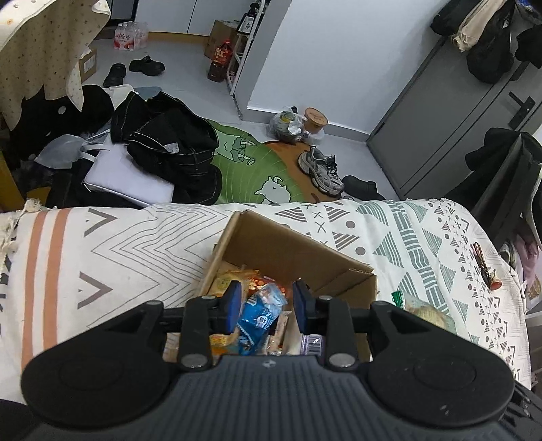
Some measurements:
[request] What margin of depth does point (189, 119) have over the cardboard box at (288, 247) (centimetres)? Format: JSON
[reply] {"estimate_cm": 59.7}
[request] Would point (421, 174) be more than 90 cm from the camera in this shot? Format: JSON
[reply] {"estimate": true}
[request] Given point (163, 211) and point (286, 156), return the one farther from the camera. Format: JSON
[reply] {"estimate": "point (286, 156)"}
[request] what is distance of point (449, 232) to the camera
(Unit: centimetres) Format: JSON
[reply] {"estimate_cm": 50.5}
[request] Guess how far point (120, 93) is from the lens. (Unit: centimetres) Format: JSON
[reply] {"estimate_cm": 98.6}
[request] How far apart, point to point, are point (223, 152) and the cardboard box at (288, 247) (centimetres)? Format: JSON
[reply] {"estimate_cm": 89.5}
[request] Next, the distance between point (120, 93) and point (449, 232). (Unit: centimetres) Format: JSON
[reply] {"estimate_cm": 146.0}
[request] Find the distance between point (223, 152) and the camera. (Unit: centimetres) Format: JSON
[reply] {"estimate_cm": 104.1}
